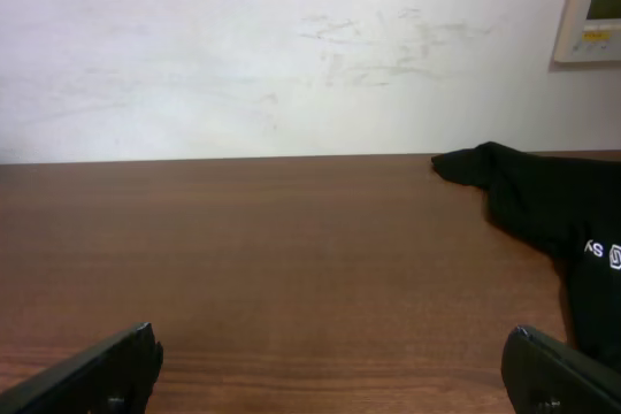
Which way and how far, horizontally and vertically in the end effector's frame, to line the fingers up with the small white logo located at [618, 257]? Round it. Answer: right 26 cm, then down 11 cm
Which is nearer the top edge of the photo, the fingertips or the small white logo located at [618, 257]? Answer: the small white logo located at [618, 257]
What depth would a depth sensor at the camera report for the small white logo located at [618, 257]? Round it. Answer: 34 cm
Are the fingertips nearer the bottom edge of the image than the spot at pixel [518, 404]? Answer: no
